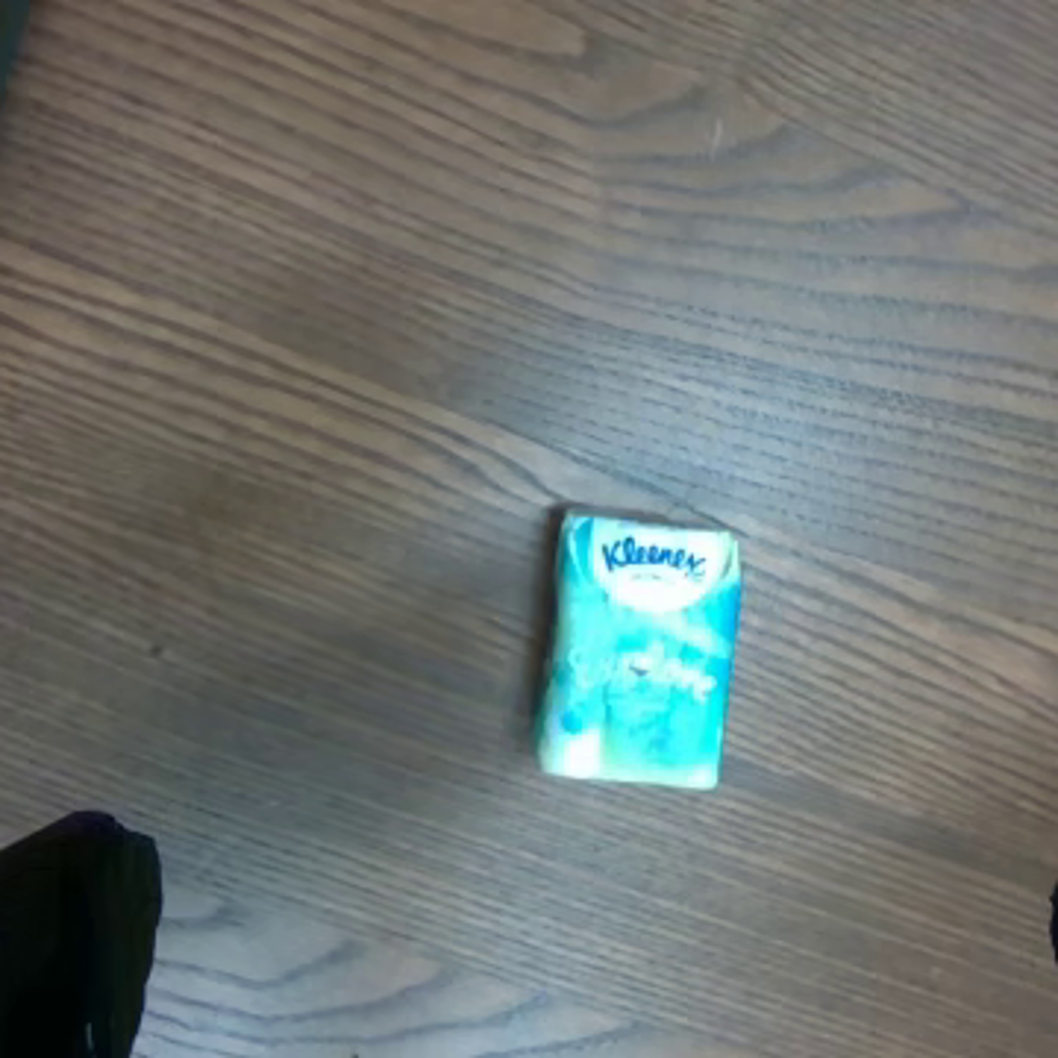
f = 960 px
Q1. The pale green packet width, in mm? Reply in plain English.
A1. About 49 mm across.

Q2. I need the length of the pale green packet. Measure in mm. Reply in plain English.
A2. Looks like 72 mm.

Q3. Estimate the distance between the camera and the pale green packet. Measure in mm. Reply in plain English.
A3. I'd estimate 269 mm.

